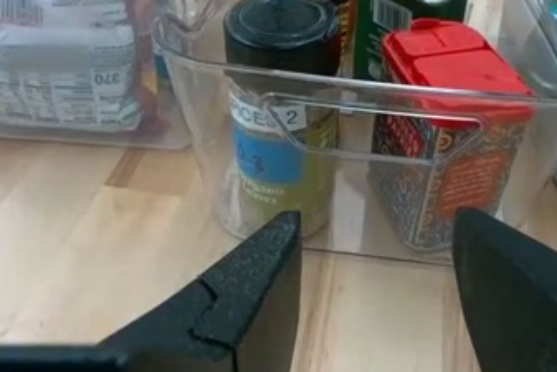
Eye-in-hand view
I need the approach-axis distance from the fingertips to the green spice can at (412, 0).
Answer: 6.8 inches
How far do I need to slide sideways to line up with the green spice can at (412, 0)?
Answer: 1.2 inches right
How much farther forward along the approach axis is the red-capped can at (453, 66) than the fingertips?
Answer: 4.6 inches
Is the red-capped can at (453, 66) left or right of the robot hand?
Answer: Right
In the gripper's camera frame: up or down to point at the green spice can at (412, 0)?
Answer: Up
